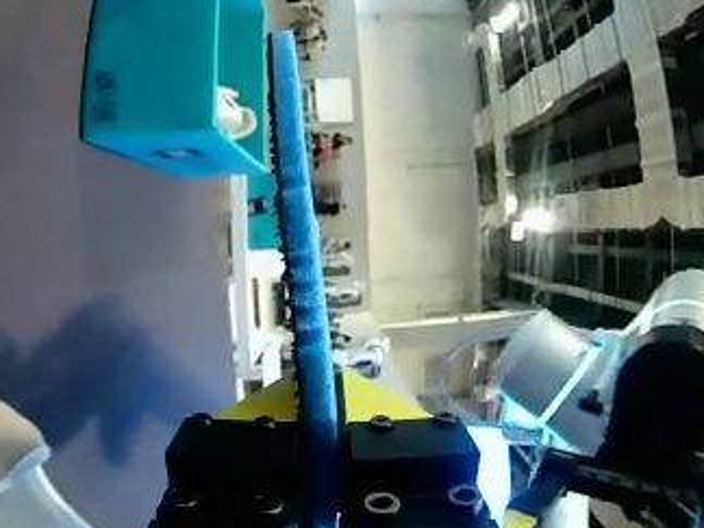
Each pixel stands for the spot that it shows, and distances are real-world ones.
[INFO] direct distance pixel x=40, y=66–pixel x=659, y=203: 5.888m.
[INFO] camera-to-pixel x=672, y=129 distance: 4.244m.
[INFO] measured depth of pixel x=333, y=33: 7.278m.
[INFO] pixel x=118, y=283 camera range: 0.471m.
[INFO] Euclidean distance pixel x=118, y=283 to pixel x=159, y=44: 0.265m.
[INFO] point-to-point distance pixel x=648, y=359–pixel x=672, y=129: 5.610m.
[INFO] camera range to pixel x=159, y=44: 0.368m.
